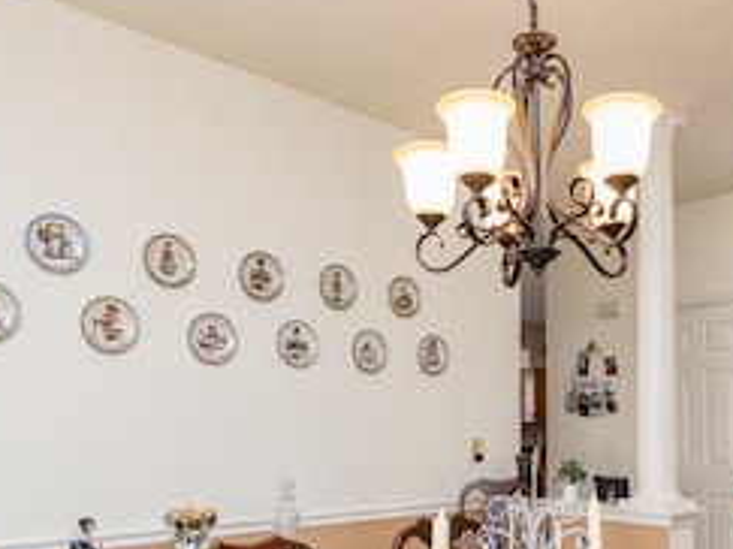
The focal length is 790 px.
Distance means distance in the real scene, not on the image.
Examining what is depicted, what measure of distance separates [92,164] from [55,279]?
1.50 feet

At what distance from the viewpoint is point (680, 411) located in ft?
16.7

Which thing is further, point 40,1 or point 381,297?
point 381,297

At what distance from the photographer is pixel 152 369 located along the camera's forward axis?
323 centimetres

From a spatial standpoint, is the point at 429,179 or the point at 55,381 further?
the point at 55,381

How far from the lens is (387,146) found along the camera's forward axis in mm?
4147

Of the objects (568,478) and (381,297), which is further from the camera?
(568,478)

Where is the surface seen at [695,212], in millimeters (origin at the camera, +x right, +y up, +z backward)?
(2264, 416, -5312)

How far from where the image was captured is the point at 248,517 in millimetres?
3333

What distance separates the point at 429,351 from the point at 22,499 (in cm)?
195

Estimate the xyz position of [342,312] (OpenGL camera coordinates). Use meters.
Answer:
(-0.09, -0.20, -3.79)

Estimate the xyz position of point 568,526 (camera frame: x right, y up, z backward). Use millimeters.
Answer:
(970, -1210, -3581)

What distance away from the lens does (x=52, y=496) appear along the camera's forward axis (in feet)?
9.64

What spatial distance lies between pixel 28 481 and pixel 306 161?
5.84ft

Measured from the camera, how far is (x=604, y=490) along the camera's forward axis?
4289 millimetres

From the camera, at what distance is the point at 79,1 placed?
3.27 metres

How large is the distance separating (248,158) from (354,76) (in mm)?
572

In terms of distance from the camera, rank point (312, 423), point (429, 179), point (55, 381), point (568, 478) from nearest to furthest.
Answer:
point (429, 179) → point (55, 381) → point (312, 423) → point (568, 478)

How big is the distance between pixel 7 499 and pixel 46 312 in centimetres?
67

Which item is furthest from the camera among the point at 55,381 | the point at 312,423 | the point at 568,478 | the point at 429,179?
the point at 568,478

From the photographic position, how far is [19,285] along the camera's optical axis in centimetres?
301

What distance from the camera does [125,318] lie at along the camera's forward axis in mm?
3203

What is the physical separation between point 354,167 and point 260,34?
0.81 m
